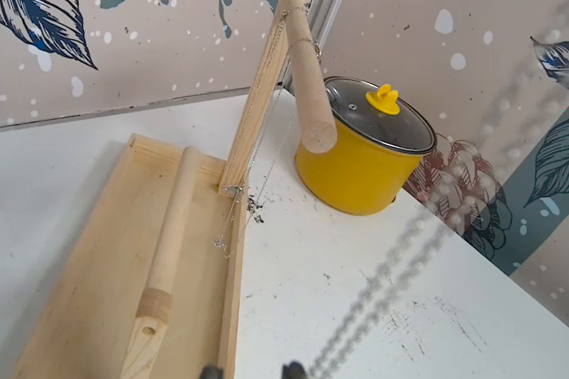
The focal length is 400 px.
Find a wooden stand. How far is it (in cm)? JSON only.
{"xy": [156, 311], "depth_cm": 19.8}
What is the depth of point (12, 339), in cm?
31.0
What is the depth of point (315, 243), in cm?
49.7
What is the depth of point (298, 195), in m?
0.561
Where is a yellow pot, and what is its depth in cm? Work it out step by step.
Location: (357, 175)
Edge pixels: (317, 196), (396, 92)
Size in the image = √((396 − 317)² + (196 − 92)²) = 131 px
Physical size ≈ 16.8 cm
Distance = focal length × physical size ÷ size in the image = 400 × 16.8 ÷ 131 = 51.3 cm
